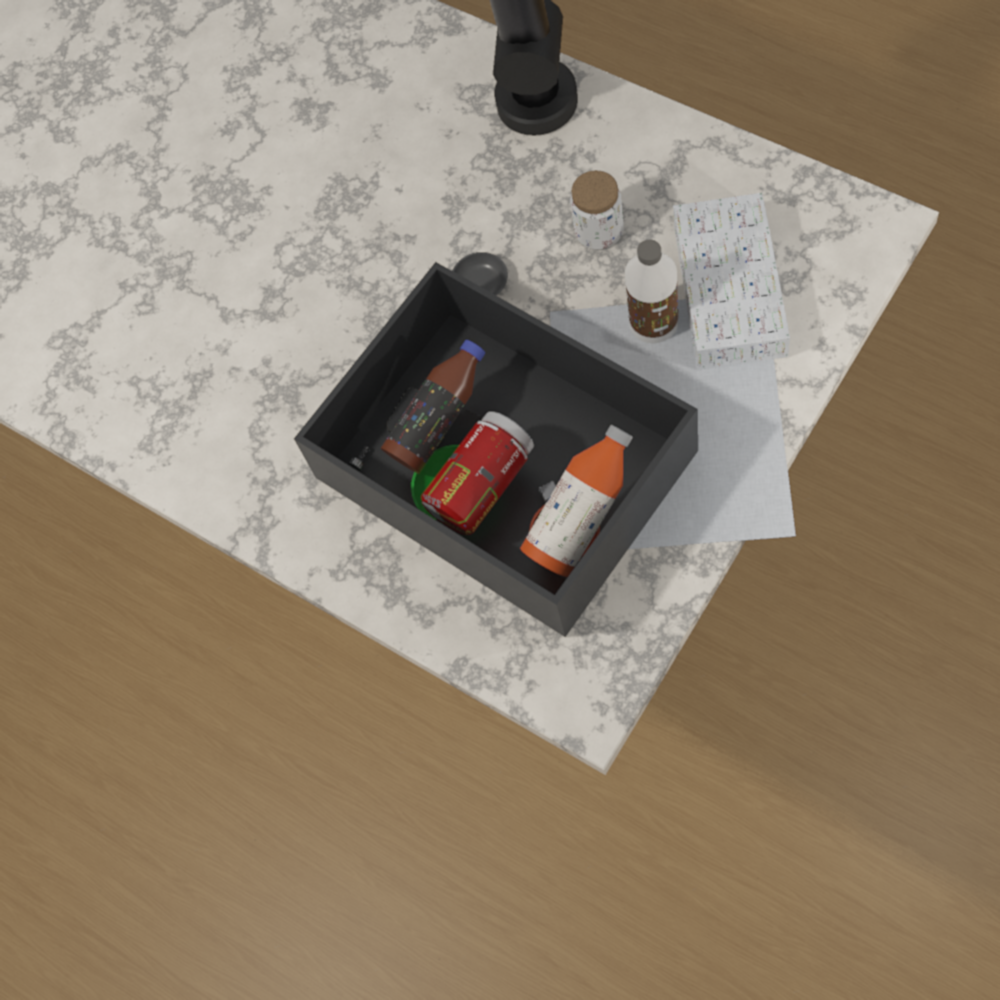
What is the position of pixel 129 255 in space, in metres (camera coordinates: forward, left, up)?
(2.226, 0.529, 0.349)

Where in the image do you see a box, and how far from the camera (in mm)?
(730, 281), 2027 mm

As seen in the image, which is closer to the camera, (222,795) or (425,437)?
(425,437)

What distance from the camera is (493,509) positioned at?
199.5 centimetres

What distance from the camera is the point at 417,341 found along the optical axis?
207.3cm

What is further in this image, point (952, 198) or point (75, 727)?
point (952, 198)

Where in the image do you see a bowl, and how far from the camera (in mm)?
[483,271], 2138 mm

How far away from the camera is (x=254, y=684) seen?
292.2 cm

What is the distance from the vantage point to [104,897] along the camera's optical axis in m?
2.796

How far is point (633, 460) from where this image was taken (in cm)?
199.8

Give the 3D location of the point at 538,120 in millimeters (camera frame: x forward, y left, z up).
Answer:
(2190, -54, 533)

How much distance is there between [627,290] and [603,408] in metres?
0.158

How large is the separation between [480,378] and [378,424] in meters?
0.148

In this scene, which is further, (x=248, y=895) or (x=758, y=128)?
(x=758, y=128)

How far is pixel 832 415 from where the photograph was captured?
9.826 feet

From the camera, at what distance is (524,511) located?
6.524 ft

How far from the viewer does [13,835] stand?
112.70 inches

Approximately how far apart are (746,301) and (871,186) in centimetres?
27.5

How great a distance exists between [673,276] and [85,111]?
97.2 cm
